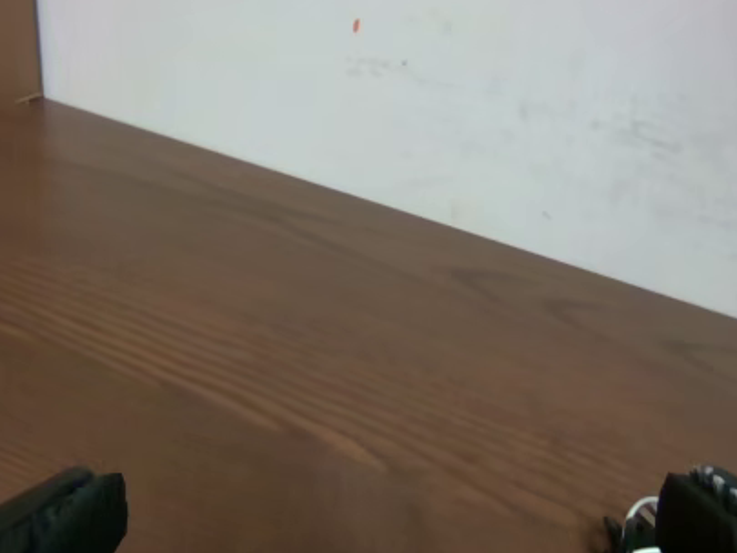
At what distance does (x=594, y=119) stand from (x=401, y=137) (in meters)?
0.182

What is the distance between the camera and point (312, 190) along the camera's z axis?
0.625 meters

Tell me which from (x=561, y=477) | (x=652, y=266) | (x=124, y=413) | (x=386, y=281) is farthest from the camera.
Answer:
(x=652, y=266)

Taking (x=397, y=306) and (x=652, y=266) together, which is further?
(x=652, y=266)

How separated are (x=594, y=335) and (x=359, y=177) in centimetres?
28.3

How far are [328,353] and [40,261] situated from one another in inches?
8.35

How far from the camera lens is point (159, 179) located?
22.59 inches

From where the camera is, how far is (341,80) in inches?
22.89

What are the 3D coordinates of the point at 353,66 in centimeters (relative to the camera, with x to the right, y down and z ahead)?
(-1.3, -20.1, 57.2)

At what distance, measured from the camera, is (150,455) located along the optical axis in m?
0.297

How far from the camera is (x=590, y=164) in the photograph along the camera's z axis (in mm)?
545

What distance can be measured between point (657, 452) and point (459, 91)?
1.161 feet

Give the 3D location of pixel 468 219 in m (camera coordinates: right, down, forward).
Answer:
(0.103, -0.058, 0.602)

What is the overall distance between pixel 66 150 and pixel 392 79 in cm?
32.2

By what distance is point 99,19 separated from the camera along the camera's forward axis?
631 mm

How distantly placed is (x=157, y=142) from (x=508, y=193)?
376 millimetres

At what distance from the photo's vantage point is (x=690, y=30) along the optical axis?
0.477 metres

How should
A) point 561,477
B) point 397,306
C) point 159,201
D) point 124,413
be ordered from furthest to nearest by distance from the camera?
point 159,201 > point 397,306 > point 561,477 > point 124,413

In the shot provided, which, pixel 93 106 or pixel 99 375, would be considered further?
pixel 93 106

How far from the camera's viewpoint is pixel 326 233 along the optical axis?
1.798 feet

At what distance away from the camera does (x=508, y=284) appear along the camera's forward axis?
53.6 centimetres

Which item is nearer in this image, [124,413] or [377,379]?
[124,413]

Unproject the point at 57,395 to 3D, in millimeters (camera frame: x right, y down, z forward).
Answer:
(-165, 64, 320)
